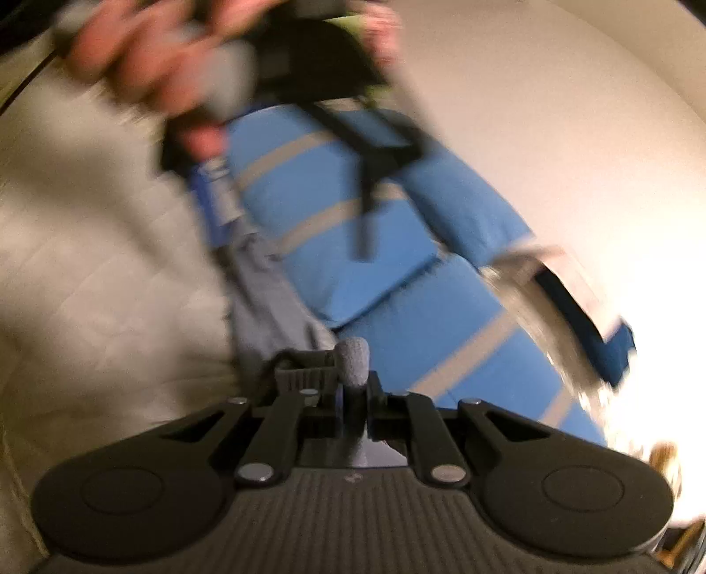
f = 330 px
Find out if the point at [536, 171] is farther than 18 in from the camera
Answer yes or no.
Yes.
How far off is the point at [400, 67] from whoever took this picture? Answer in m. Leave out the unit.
1.108
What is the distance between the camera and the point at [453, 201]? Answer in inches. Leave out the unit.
30.2
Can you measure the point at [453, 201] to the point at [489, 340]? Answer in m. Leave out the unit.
0.368
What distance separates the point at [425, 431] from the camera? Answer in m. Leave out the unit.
0.075
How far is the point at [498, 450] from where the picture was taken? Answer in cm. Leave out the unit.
6.2
